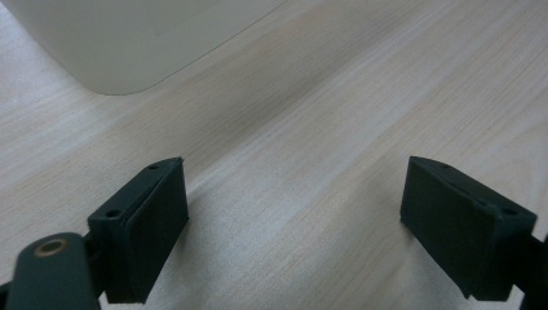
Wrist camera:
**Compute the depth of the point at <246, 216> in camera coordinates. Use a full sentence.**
The z-distance from the camera to the point at <246, 216> is 10.4 cm.

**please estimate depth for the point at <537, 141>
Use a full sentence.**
From the lens, the point at <537, 141> is about 12.3 cm away.

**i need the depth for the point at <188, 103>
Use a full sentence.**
The estimated depth of the point at <188, 103> from the camera is 12.9 cm.

